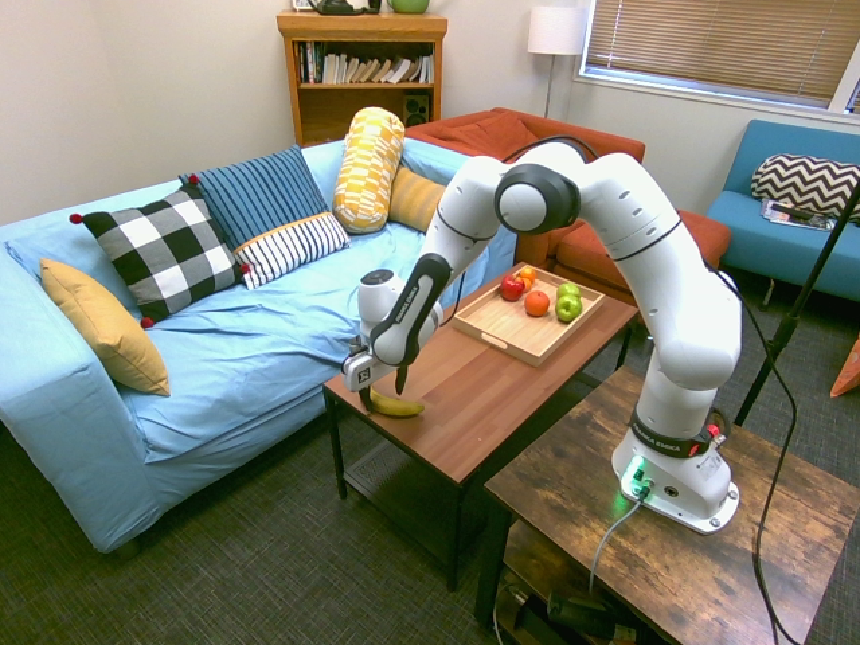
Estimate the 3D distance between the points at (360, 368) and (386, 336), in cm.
17.8
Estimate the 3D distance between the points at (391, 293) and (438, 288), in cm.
17.0
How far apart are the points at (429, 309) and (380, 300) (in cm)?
15.5
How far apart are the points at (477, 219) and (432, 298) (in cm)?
16.1
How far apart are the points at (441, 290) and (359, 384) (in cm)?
34.7
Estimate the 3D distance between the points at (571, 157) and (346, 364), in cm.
61.0
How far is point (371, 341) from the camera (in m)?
1.13
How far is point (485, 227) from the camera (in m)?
0.89
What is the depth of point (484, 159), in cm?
85.6
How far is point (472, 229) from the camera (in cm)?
88.5
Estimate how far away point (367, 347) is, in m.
1.14
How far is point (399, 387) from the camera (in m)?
1.28
